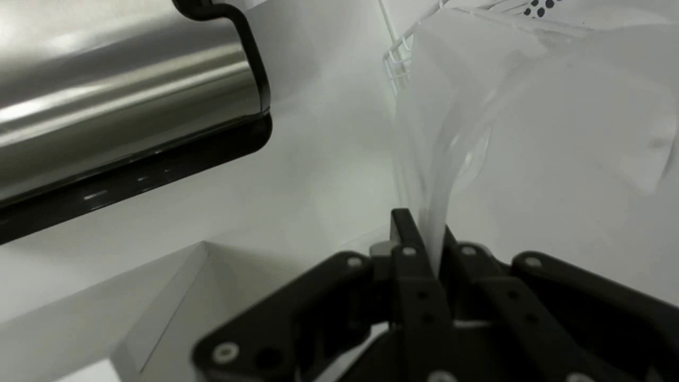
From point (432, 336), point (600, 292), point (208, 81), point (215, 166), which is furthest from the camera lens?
point (215, 166)

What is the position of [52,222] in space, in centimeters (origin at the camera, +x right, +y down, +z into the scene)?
(-33.3, 3.5, 44.8)

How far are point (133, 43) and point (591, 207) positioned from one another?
34.3 cm

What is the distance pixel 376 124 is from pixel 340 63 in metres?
0.093

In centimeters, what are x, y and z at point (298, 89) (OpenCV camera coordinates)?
(-5.5, -13.2, 49.9)

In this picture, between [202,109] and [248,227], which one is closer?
[202,109]

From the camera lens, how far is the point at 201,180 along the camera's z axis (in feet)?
1.577

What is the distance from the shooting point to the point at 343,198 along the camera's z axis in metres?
0.512

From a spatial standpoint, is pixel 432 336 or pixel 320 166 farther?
pixel 320 166

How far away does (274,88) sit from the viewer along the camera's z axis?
0.494 meters

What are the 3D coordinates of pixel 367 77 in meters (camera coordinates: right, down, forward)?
(0.033, -0.152, 0.514)

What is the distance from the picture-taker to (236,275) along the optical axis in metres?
0.491

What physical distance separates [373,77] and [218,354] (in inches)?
18.72

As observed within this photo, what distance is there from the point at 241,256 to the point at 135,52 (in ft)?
0.867

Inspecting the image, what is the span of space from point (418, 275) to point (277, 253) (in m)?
0.407

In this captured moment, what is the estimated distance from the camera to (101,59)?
31.2cm

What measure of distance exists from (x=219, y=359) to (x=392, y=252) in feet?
0.211

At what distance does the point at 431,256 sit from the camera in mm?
142

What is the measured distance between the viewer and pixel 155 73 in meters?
0.328

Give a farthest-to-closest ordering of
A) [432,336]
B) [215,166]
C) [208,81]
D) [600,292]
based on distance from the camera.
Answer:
[215,166], [208,81], [600,292], [432,336]

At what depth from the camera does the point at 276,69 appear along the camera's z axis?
493mm

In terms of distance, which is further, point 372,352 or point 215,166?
point 215,166

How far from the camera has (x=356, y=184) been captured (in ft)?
1.687
